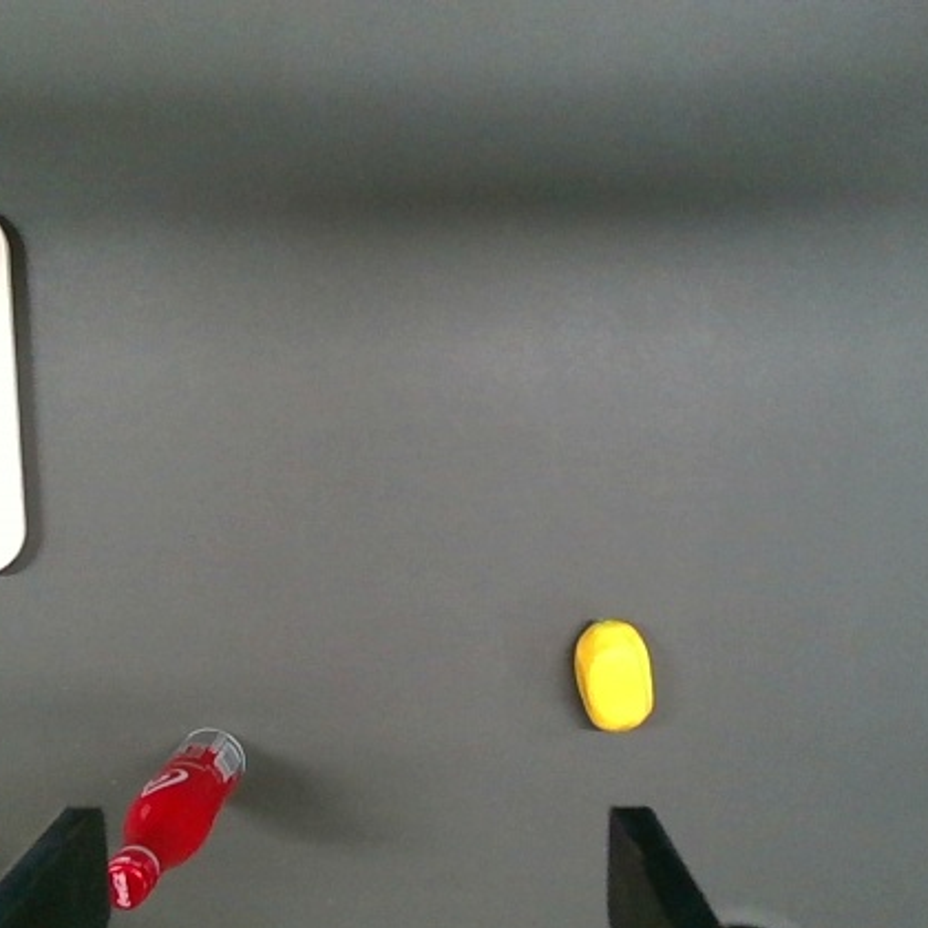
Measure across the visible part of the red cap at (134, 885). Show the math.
Real size ≈ 3.1 cm
Opposite edges: (134, 847), (134, 907)
Size in the image = 907 - 847 = 60 px
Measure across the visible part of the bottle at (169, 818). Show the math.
Real size ≈ 4.8 cm
Opposite edges: (139, 797), (202, 842)
Size in the image = √((202 - 139)² + (842 - 797)²) = 77 px
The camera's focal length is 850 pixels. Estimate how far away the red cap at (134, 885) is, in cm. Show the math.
Distance = focal length × real size / size in the image = 850 × 3.1 / 60 = 43.9 cm
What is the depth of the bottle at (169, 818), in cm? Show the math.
Distance = focal length × real size / size in the image = 850 × 4.8 / 77 = 53.0 cm
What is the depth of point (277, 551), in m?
0.627
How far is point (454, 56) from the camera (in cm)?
58.6
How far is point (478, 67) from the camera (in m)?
0.587
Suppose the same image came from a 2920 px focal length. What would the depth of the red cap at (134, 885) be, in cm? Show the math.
Distance = focal length × real size / size in the image = 2920 × 3.1 / 60 = 150.9 cm
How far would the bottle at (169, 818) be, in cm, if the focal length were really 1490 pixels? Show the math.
Distance = focal length × real size / size in the image = 1490 × 4.8 / 77 = 92.9 cm
